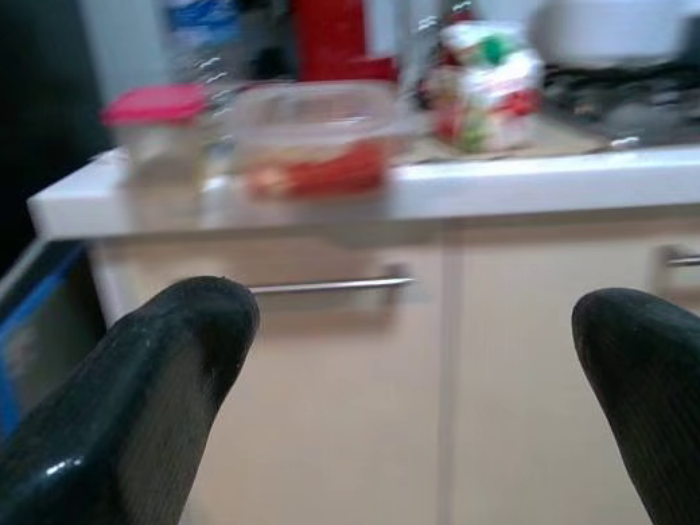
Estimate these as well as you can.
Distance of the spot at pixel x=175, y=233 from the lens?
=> The depth is 46.6cm.
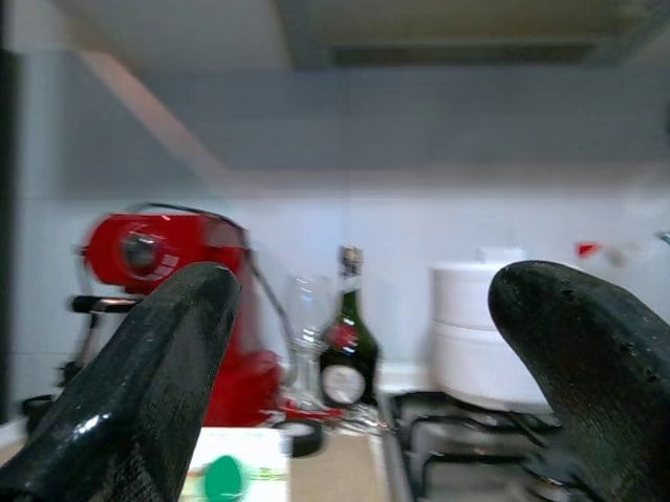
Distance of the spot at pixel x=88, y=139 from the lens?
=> The depth is 80.4cm.
